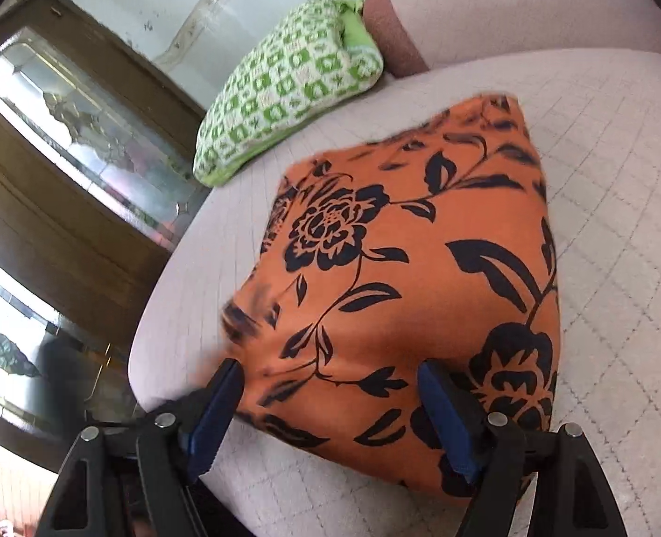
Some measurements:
How far does the camera sit from the spot at 137,129? Roughly is fine. Spell it out.
Answer: eighty-four centimetres
Taking the spot at 232,98 as the reference, how far behind it is the spot at 147,168 in depth? Roughly is fine. Spell it out.
Answer: thirty-eight centimetres
The spot at 361,522 and the spot at 294,468: which is further from the camera?
Answer: the spot at 294,468
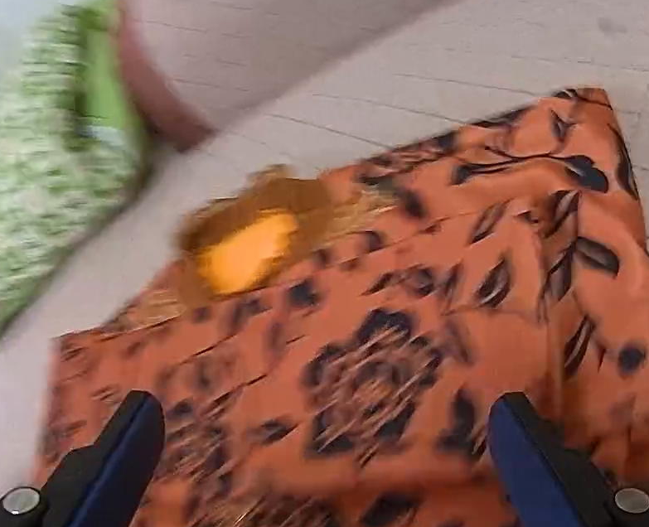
How far does the camera sit from the spot at 477,395? Roughly is fine. Spell it out.
Answer: twenty centimetres
Taking the spot at 515,368 as the reference, how far behind it is the spot at 522,209 in depth? Roughly is fine. Spell it out.
Answer: three centimetres
The spot at 157,152 and the spot at 446,481: which is further from the camera?
Answer: the spot at 157,152
